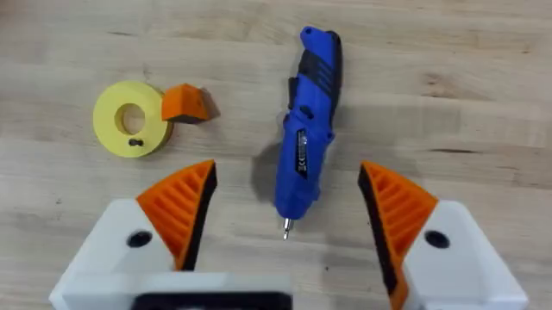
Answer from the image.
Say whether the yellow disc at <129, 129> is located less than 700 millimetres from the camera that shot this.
Yep.
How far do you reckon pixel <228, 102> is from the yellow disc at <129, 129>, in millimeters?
123
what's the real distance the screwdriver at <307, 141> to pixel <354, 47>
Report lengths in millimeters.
127
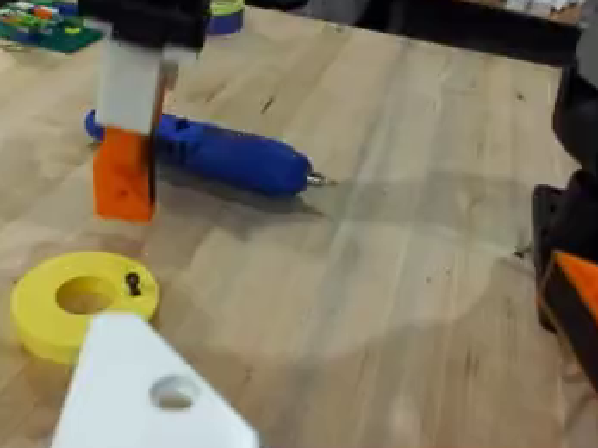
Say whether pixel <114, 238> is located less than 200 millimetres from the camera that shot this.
Nope.
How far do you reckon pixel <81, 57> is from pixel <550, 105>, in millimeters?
577
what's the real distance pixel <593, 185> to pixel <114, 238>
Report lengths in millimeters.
337
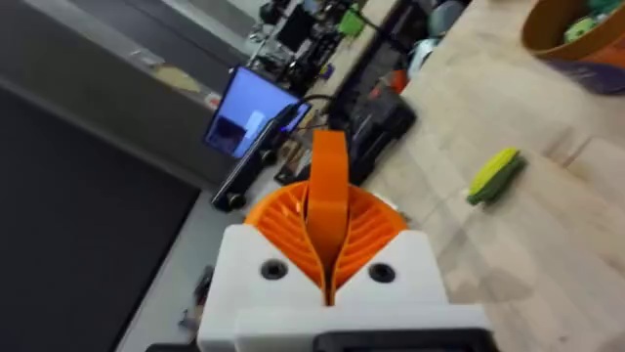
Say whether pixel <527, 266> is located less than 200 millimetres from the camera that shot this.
Nope.
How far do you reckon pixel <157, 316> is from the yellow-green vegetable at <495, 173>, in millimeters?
2510
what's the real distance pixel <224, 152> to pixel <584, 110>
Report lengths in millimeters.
1777
